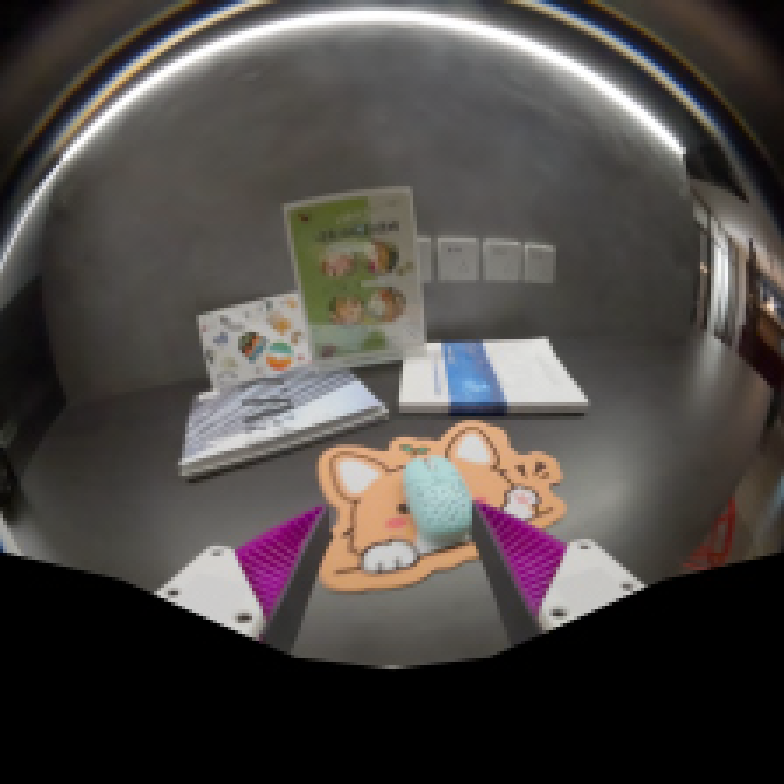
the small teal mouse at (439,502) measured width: 5.1 cm
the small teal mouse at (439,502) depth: 26.0 cm
